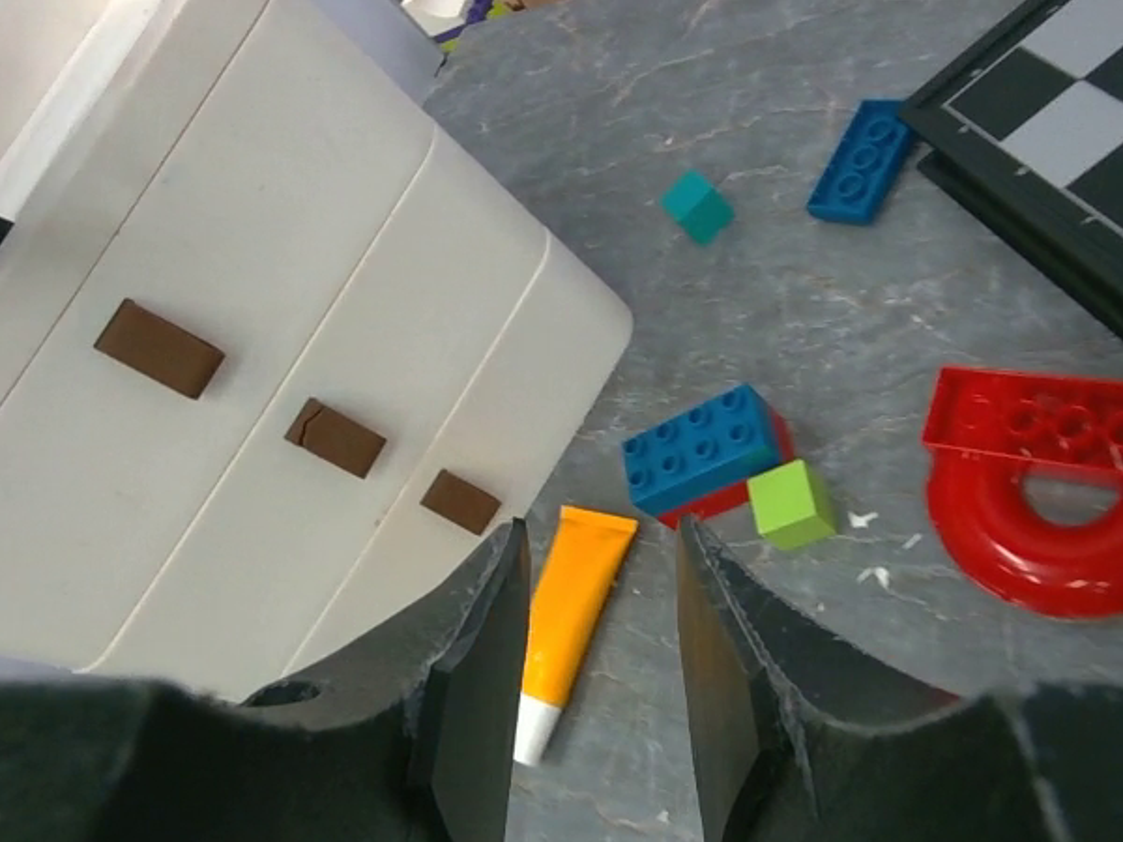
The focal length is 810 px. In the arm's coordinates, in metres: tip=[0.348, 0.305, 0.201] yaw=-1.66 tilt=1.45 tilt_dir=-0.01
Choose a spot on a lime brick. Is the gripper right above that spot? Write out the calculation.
Lime brick: pixel (792, 509)
Where the gripper would land: (901, 724)
Gap right in the picture ≈ -0.020 m
Gap up in the picture ≈ 0.079 m
Picture right, in the arm's axes = (cos(yaw), sin(yaw)) = (cos(-1.66), sin(-1.66)) = (-0.089, -0.996)
Picture up, in the arm's axes = (-sin(yaw), cos(yaw)) = (0.996, -0.089)
Move = gap right × picture right + gap up × picture up = -0.020 × (-0.089, -0.996) + 0.079 × (0.996, -0.089) = (0.080, 0.013) m
New position = tip + move = (0.348, 0.305) + (0.080, 0.013) = (0.428, 0.318) m
Length of the move = √(0.080² + 0.013²) = 0.081 m
Lined up (within 0.02 m)? 0.081 ≥ 0.02, so no
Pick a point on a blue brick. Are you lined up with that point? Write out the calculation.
Blue brick: pixel (875, 145)
Where the gripper would land: (901, 724)
Gap right in the picture ≈ 0.040 m, ignoring height (the point only appears left of the landing spot because of the viewpoint)
Gap up in the picture ≈ 0.259 m
Picture right, in the arm's axes = (cos(yaw), sin(yaw)) = (cos(-1.66), sin(-1.66)) = (-0.089, -0.996)
Picture up, in the arm's axes = (-sin(yaw), cos(yaw)) = (0.996, -0.089)
Move = gap right × picture right + gap up × picture up = 0.040 × (-0.089, -0.996) + 0.259 × (0.996, -0.089) = (0.254, -0.063) m
New position = tip + move = (0.348, 0.305) + (0.254, -0.063) = (0.602, 0.242) m
Length of the move = √(0.254² + (-0.063)²) = 0.262 m
Lined up (within 0.02 m)? 0.262 ≥ 0.02, so no
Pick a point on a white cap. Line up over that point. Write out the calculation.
White cap: pixel (539, 715)
Where the gripper would land: (901, 724)
Gap right in the picture ≈ -0.149 m
Gap up in the picture ≈ 0.018 m
Picture right, in the arm's axes = (cos(yaw), sin(yaw)) = (cos(-1.66), sin(-1.66)) = (-0.089, -0.996)
Picture up, in the arm's axes = (-sin(yaw), cos(yaw)) = (0.996, -0.089)
Move = gap right × picture right + gap up × picture up = -0.149 × (-0.089, -0.996) + 0.018 × (0.996, -0.089) = (0.031, 0.147) m
New position = tip + move = (0.348, 0.305) + (0.031, 0.147) = (0.379, 0.452) m
Length of the move = √(0.031² + 0.147²) = 0.150 m
Lined up to begin with (within 0.02 m)? 0.150 ≥ 0.02, so no
